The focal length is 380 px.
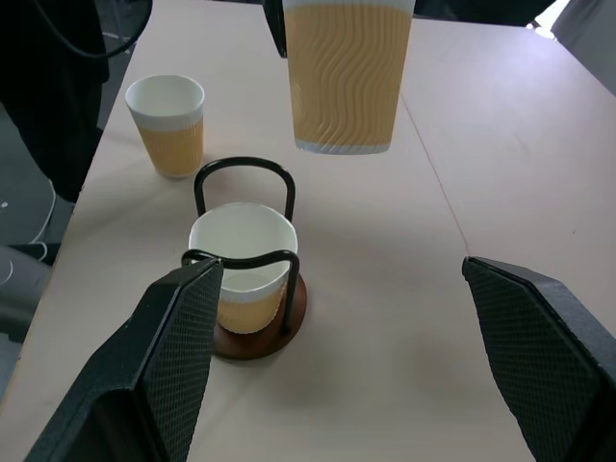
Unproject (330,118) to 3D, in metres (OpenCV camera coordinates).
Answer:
(0.014, -0.060, 0.199)

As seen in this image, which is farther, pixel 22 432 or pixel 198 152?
pixel 198 152

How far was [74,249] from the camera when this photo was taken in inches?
13.41

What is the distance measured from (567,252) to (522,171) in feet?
0.415

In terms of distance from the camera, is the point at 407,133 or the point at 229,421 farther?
the point at 407,133

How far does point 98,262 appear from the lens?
33.6cm

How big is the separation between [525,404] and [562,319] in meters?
0.022

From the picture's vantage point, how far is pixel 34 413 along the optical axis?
0.262m

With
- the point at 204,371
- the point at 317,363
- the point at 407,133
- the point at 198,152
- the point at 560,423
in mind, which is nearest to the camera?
the point at 560,423

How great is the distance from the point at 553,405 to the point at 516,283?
0.077 feet

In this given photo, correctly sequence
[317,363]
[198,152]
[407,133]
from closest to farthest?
[317,363]
[198,152]
[407,133]

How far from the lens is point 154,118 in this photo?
0.336 m

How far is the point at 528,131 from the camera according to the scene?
0.547m

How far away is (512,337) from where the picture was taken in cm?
8.0

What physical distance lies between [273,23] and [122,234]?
0.248 m

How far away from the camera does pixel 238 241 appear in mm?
252

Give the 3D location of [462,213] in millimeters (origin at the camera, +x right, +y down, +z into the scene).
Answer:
(179, -21, 425)

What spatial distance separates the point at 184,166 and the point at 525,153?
0.444 metres

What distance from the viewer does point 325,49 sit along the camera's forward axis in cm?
18.0

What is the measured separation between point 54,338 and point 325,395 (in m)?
0.216

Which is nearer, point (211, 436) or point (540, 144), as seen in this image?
point (211, 436)

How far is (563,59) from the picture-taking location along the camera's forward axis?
2.381ft

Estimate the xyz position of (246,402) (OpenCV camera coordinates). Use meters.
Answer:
(-0.041, 0.125, 0.275)
